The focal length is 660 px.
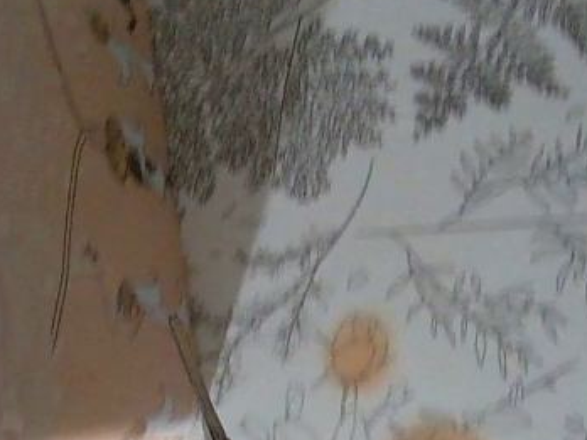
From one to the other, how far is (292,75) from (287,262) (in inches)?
2.38

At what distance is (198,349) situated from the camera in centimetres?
20.8

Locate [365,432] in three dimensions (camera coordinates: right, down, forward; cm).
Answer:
(2.0, 6.0, 18.3)

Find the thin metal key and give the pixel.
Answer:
(211, 407)

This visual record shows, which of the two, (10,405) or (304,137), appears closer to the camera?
(10,405)

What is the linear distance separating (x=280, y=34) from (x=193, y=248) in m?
0.07

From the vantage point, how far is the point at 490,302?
0.18 metres

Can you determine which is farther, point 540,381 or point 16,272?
point 540,381

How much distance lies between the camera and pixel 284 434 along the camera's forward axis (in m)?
0.19

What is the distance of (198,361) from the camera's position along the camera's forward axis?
20.7cm

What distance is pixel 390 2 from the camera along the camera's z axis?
0.21 m

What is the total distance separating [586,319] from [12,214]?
5.56 inches

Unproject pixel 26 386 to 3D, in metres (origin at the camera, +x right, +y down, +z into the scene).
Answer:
(-0.057, 0.035, 0.134)

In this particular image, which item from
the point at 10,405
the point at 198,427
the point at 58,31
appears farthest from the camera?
the point at 198,427

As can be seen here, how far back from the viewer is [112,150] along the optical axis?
0.19m

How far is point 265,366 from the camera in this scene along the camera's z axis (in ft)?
0.65

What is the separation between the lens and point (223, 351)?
0.20 meters

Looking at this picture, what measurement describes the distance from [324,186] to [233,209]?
3.1 cm
